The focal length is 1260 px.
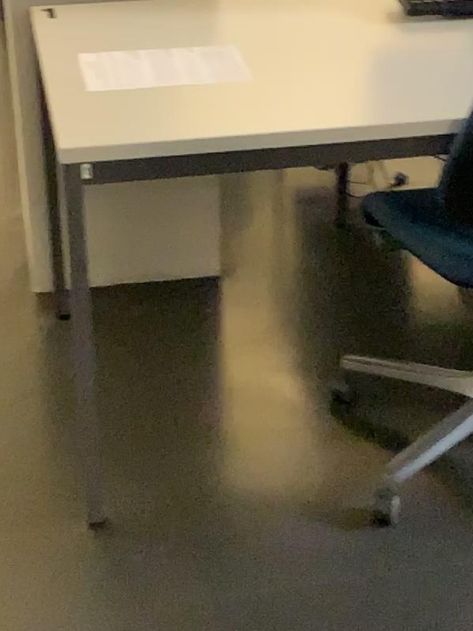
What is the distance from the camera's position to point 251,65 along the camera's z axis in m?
2.25

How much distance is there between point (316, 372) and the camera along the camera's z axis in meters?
2.72

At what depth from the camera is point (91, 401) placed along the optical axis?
2.58 m

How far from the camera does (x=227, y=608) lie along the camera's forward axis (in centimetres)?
209

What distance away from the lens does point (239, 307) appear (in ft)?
9.65

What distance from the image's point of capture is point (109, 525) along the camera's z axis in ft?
7.45

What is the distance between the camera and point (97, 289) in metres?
2.96

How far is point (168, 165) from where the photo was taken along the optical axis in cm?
193
